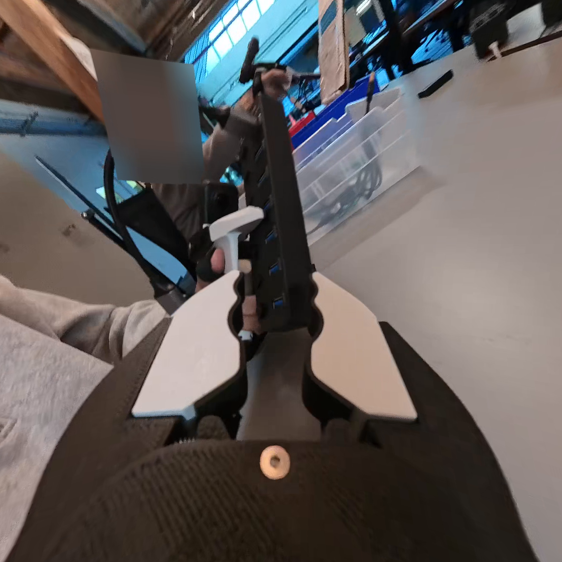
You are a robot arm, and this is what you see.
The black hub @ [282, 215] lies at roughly 15.4 cm from the camera.
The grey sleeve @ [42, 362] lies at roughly 26.7 cm from the camera.
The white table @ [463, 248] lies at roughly 21.3 cm from the camera.
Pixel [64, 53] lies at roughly 139.5 cm from the camera.
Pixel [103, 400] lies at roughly 6.4 cm from the camera.
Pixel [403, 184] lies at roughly 35.4 cm from the camera.
